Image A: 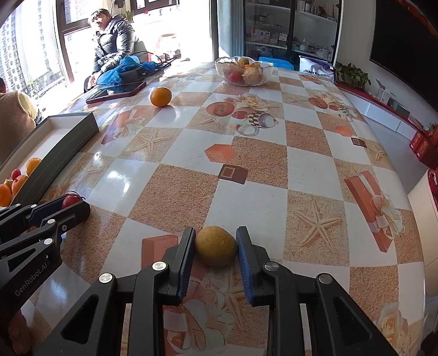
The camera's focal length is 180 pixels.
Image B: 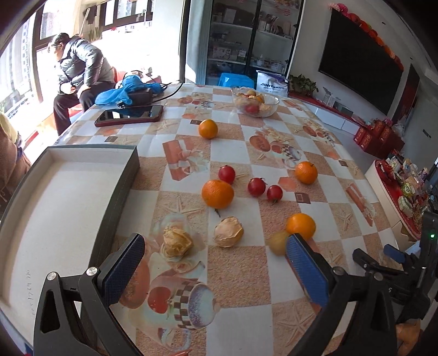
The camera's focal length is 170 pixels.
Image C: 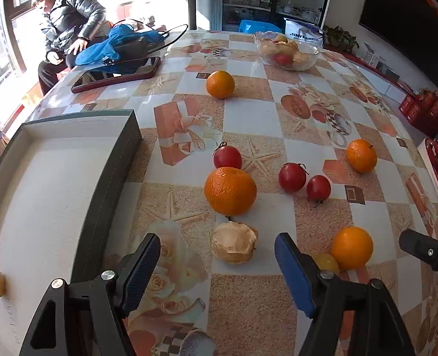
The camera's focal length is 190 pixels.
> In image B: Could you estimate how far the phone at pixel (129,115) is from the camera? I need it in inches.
12.5 inches
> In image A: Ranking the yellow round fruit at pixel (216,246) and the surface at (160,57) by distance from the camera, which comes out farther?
The surface at (160,57)
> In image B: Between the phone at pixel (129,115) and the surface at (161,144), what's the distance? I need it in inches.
5.8 inches
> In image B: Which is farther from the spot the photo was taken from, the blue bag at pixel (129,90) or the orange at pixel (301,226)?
The blue bag
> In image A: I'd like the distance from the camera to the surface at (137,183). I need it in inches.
6.3 inches
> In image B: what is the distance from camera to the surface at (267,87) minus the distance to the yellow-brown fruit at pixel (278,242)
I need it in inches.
48.8 inches
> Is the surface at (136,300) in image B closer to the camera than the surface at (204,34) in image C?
Yes
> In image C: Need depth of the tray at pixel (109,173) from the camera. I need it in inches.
4.8 inches
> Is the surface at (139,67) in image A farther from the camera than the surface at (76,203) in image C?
Yes
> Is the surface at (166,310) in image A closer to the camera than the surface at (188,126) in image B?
Yes
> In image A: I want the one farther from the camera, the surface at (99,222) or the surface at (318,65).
The surface at (318,65)
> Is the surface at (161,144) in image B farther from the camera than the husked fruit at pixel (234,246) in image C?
Yes
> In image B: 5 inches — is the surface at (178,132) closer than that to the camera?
No
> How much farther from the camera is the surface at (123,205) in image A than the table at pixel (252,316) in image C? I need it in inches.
1.6 inches
